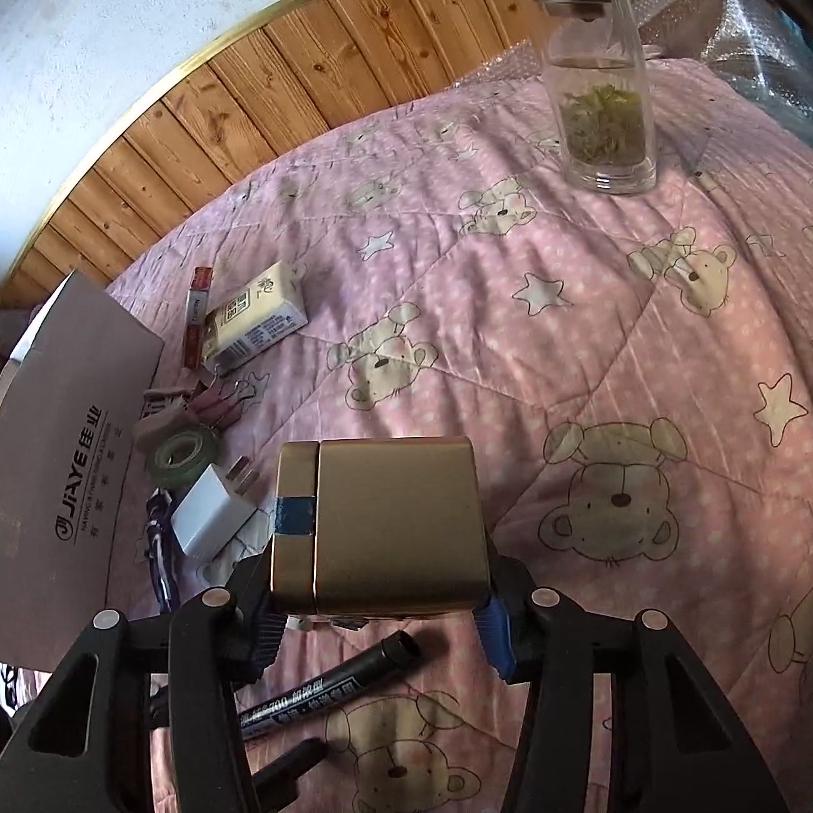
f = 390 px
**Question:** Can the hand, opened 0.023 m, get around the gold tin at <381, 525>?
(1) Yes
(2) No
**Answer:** (2)

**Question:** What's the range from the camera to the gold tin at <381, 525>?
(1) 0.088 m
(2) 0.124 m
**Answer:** (1)

